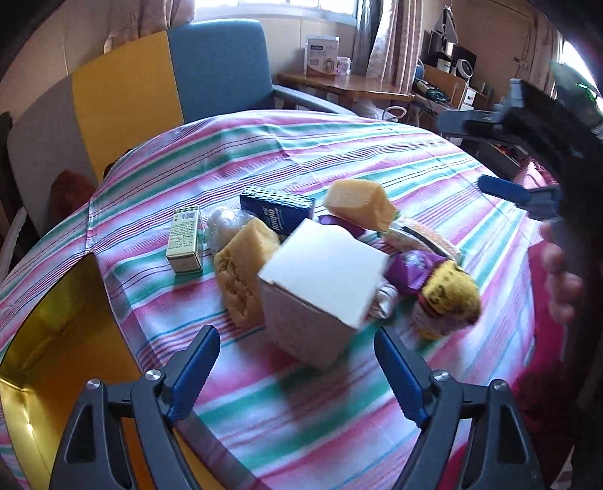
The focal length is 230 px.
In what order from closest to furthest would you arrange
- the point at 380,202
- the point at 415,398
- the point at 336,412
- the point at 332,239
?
the point at 415,398, the point at 332,239, the point at 336,412, the point at 380,202

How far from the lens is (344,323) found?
0.314 ft

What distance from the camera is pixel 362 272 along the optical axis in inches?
4.36

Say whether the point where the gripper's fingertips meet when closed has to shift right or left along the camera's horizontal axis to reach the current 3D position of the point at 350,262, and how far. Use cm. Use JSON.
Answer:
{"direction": "right", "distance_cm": 2.7}

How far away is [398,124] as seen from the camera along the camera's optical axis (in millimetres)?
523

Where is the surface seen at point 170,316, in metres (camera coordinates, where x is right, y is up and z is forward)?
(-0.115, -0.048, 0.186)

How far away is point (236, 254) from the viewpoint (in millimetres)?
187

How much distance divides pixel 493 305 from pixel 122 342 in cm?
40.5

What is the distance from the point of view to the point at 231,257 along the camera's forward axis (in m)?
0.19

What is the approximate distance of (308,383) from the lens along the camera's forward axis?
0.16m

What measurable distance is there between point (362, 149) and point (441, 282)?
33.7 centimetres

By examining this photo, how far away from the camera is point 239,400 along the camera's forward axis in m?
0.15

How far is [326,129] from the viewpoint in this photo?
1.379 feet

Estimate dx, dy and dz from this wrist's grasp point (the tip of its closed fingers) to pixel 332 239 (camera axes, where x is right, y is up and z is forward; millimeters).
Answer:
(20, 47, -8)

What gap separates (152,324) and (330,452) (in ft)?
0.61

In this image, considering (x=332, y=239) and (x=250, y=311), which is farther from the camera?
(x=250, y=311)

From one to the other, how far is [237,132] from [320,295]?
342 mm

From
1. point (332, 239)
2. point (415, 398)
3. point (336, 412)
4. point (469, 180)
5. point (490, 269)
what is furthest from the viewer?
point (469, 180)

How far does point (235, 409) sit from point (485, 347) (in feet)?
0.82

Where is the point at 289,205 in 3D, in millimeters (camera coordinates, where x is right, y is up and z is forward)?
(-6, 53, 211)

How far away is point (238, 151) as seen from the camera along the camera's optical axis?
0.33 metres

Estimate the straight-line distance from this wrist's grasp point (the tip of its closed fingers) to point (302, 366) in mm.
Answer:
62

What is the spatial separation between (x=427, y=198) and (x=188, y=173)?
37.5cm

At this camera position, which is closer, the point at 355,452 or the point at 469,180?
the point at 355,452

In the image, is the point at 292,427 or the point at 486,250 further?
the point at 486,250

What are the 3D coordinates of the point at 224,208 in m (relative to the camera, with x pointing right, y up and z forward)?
(-0.073, 0.056, 0.223)

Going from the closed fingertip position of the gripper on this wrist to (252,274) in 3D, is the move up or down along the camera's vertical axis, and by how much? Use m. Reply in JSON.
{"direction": "up", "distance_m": 0.026}
